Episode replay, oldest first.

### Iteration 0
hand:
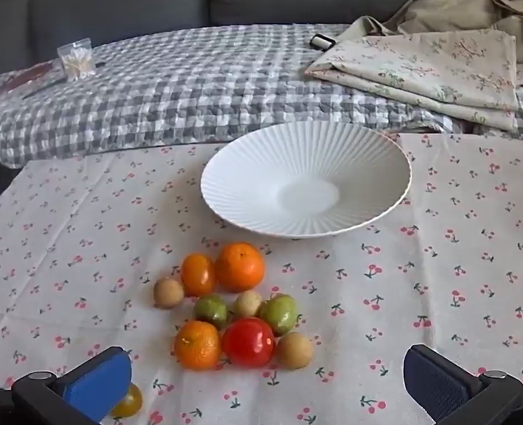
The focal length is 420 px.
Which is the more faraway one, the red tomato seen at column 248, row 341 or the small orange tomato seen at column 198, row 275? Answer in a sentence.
I think the small orange tomato.
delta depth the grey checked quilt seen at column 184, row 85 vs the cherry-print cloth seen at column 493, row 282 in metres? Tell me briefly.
Roughly 0.295m farther from the camera.

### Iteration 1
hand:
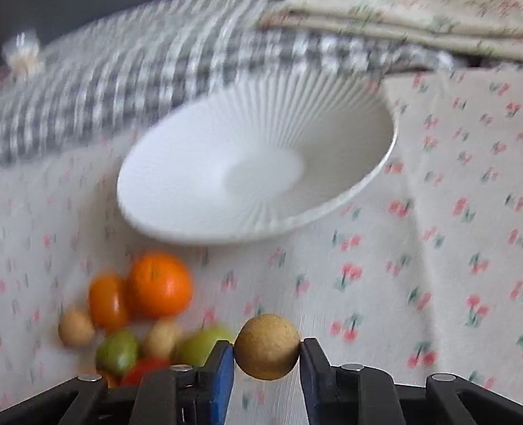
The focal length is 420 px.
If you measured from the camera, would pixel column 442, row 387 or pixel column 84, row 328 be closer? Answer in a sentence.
Pixel column 442, row 387 is the nearer one.
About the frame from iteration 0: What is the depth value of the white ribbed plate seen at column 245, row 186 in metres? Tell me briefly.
0.455m from the camera.
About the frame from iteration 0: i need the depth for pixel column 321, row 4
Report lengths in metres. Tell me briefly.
Somewhere near 0.888m.
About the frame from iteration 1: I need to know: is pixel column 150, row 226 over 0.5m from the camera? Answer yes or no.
no
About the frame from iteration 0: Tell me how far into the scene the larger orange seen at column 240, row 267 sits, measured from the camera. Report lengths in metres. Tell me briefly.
Depth: 0.345m.
